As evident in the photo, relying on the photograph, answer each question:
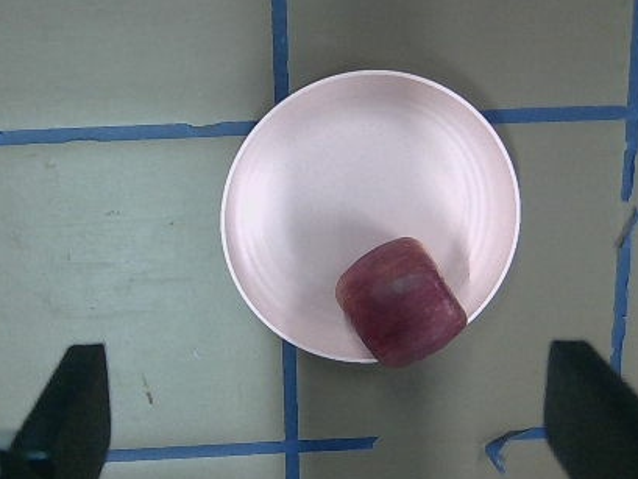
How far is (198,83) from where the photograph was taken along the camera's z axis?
47.0cm

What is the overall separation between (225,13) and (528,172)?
0.759 ft

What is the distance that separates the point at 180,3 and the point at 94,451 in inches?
14.75

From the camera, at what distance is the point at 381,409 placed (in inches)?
21.55

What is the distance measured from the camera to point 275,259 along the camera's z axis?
1.645 feet

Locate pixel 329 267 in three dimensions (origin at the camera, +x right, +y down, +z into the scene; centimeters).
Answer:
(0.7, 1.9, 50.8)

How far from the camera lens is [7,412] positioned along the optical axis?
1.710 feet

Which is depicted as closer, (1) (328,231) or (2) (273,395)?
(1) (328,231)

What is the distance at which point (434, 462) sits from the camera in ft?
1.849

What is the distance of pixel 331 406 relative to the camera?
0.543m

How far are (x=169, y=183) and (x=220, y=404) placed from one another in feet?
0.547

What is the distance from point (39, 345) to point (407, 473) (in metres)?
0.285

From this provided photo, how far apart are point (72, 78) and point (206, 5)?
100 millimetres

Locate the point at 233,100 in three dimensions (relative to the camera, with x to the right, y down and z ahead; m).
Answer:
(-0.057, -0.092, 0.475)

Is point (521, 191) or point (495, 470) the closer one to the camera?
point (521, 191)

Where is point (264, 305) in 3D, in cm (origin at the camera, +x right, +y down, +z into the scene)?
(-3.7, 4.4, 49.4)

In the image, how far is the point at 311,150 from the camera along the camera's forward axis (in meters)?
0.485

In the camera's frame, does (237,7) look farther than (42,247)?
No

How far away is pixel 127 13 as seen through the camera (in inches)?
17.83

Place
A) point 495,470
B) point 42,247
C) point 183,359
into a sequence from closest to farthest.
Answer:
point 42,247 < point 183,359 < point 495,470

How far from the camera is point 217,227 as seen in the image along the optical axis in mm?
498

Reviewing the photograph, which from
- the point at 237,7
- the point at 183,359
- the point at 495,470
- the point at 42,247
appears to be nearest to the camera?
the point at 237,7

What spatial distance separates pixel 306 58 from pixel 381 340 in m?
0.186
